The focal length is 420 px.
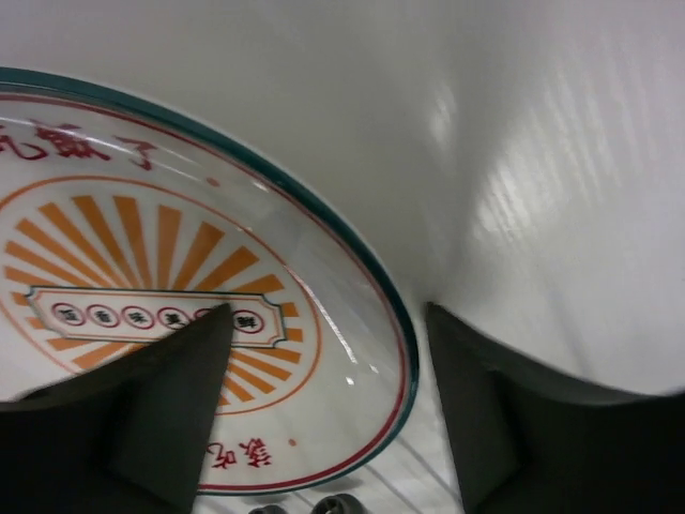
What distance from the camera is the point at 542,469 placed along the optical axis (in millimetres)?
60

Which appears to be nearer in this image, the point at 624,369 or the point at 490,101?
the point at 490,101

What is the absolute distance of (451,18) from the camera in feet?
0.304

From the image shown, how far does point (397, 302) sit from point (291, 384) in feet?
0.244

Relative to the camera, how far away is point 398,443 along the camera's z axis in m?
0.213

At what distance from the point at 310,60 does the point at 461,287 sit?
8.6cm

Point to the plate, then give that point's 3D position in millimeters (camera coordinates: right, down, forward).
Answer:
[128, 252], at (-69, -2, 132)

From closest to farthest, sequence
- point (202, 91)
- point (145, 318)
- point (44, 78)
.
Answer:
point (44, 78) < point (202, 91) < point (145, 318)

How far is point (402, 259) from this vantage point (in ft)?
0.449

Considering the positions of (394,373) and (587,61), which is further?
(394,373)

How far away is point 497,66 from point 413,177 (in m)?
0.034

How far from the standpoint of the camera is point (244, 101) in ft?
0.352

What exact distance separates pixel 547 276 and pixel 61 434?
133mm

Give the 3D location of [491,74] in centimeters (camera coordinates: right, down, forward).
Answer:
(3.5, -4.3, 9.9)

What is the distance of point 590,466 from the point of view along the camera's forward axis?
5.1cm

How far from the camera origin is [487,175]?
0.380 feet

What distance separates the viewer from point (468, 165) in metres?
0.114

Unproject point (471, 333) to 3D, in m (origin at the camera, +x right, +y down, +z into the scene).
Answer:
(0.032, 0.020, 0.108)
